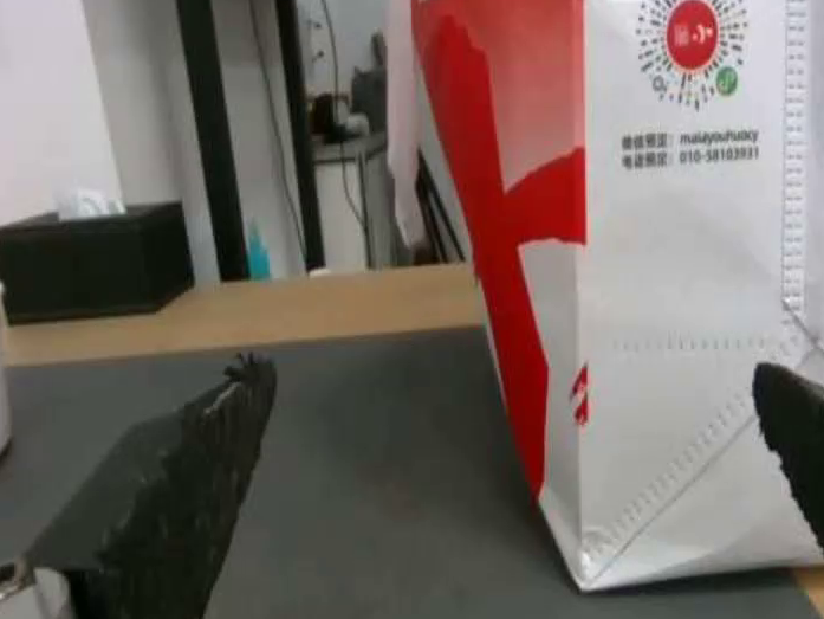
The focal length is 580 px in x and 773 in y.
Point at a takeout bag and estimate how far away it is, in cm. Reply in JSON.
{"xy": [711, 166], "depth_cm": 24.7}
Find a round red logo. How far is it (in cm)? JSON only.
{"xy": [691, 32], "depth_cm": 24.1}
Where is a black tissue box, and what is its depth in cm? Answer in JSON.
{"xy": [115, 263], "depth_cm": 73.2}
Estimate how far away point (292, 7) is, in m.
1.347
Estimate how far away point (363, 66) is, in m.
2.765
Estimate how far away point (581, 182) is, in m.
0.255
